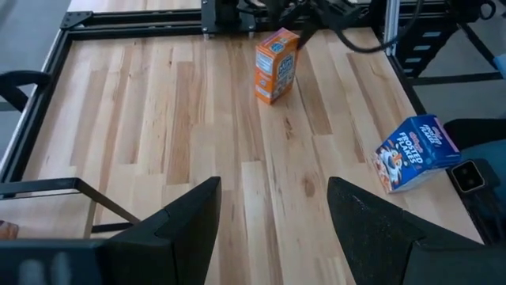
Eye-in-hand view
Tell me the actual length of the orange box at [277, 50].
127 mm

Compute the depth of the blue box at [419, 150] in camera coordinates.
345 mm

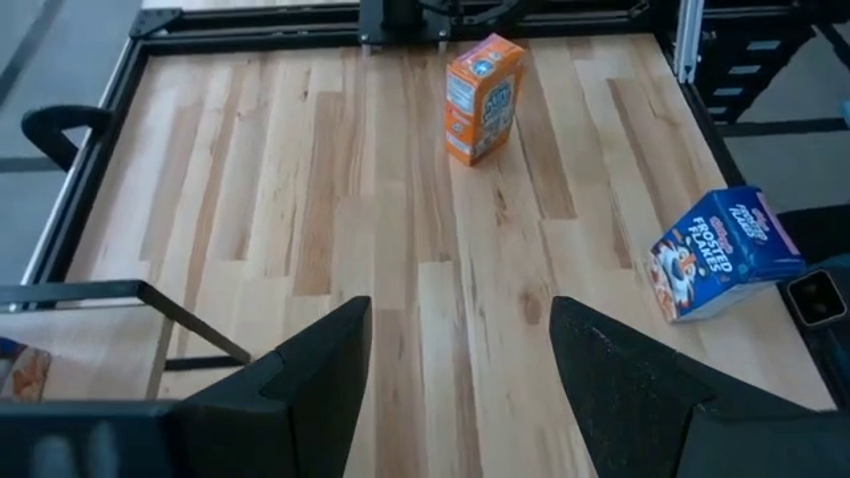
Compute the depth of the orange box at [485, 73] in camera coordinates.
406 mm

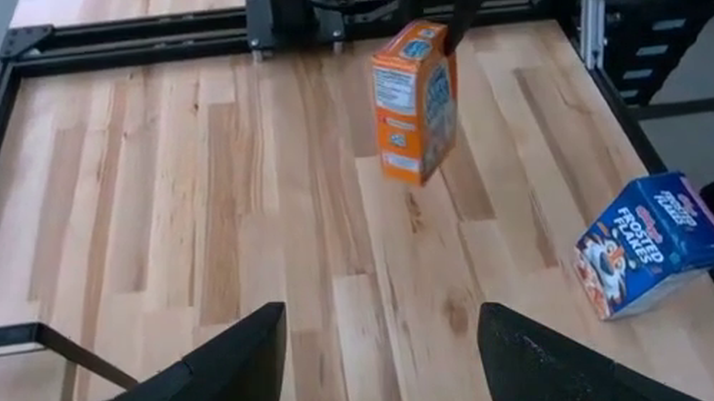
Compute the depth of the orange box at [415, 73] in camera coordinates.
337 mm

